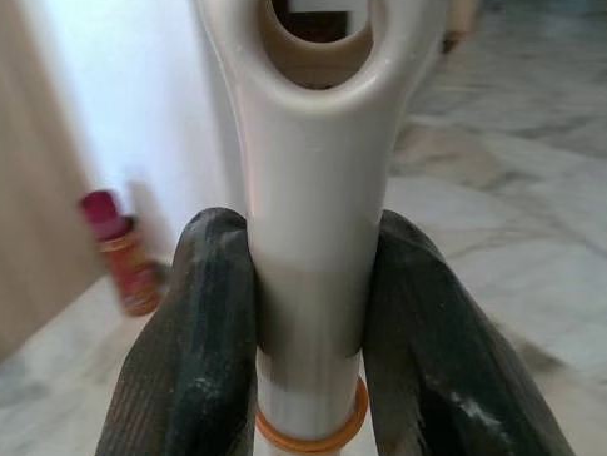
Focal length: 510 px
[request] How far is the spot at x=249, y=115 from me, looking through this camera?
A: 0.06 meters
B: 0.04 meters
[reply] A
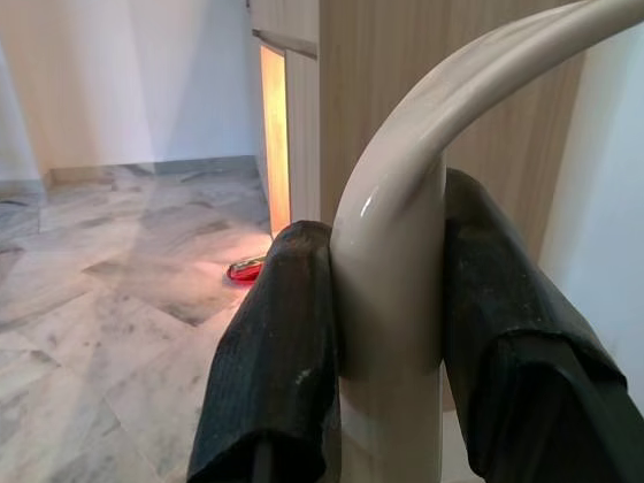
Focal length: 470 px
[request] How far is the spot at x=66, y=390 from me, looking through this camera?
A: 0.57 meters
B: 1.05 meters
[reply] B
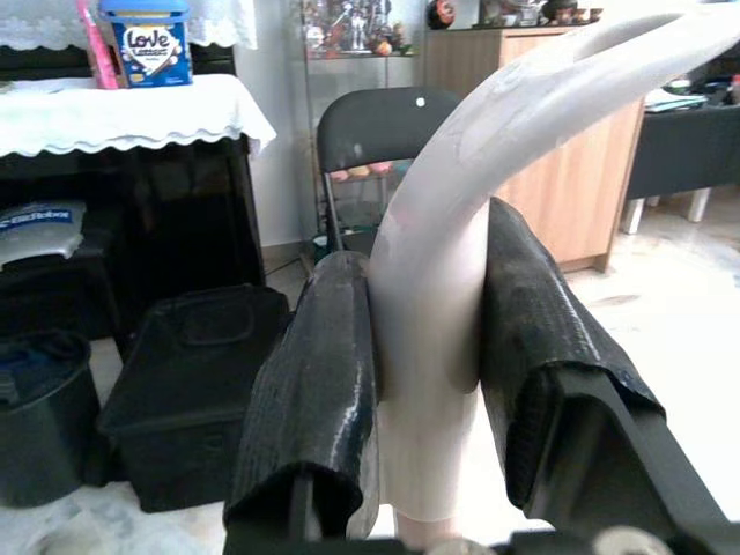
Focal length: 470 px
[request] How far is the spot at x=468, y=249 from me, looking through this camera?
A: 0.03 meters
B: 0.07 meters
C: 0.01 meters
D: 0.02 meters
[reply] B
